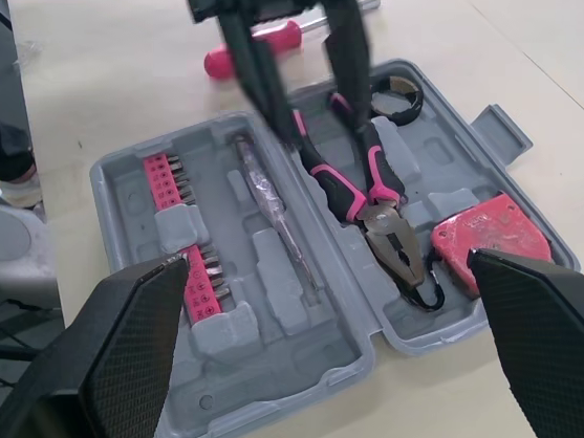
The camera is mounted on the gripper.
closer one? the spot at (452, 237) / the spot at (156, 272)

spot at (156, 272)

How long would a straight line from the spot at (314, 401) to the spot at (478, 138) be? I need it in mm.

198

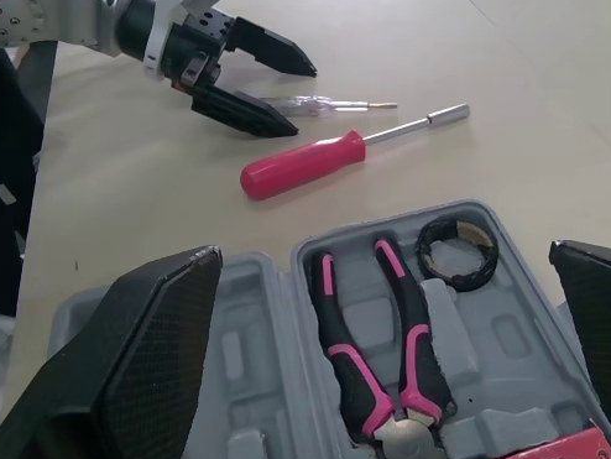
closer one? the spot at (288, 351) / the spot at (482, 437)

spot at (482, 437)

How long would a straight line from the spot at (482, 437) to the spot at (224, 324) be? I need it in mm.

137

